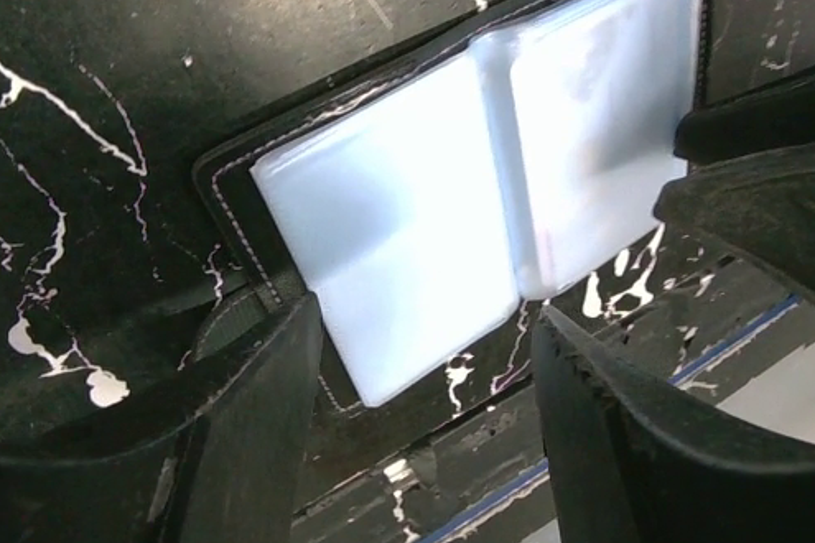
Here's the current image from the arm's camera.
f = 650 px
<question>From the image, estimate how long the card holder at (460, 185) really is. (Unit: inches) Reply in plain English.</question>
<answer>Around 5.8 in, longest side.</answer>
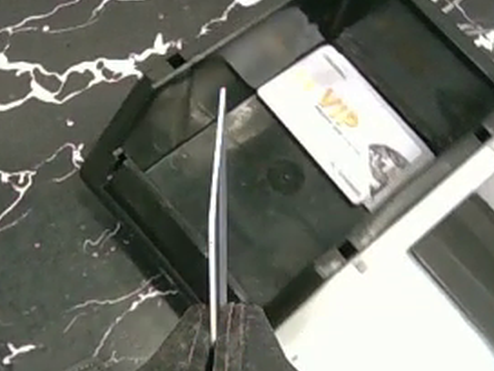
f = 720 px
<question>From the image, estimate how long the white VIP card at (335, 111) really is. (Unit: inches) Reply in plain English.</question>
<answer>Around 3.4 in, longest side.</answer>
